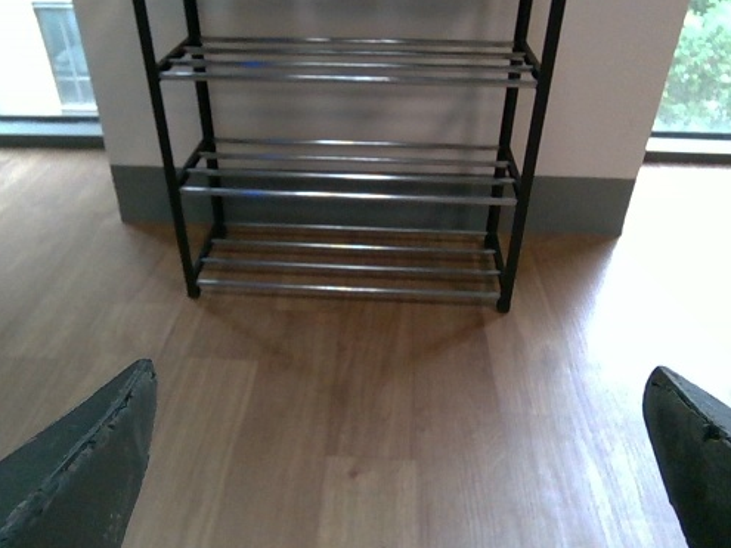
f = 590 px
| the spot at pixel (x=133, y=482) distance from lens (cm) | 9.0 |
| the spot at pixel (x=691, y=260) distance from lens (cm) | 104.8 |
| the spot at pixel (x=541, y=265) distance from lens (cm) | 103.2 |
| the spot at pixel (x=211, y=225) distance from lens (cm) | 109.9 |
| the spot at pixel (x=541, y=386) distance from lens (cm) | 79.7 |
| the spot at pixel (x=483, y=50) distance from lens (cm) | 89.2 |
